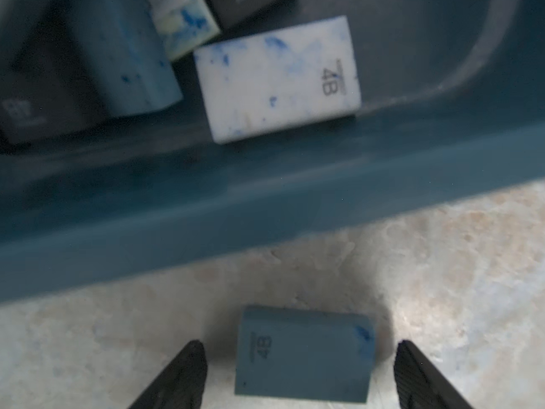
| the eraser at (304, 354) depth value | 9.2 centimetres |
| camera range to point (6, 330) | 10.8 centimetres |
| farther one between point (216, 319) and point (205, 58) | Point (216, 319) |
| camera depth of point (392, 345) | 10.0 centimetres |
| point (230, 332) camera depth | 10.3 centimetres |
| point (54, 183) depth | 9.4 centimetres |
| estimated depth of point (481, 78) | 7.8 centimetres |
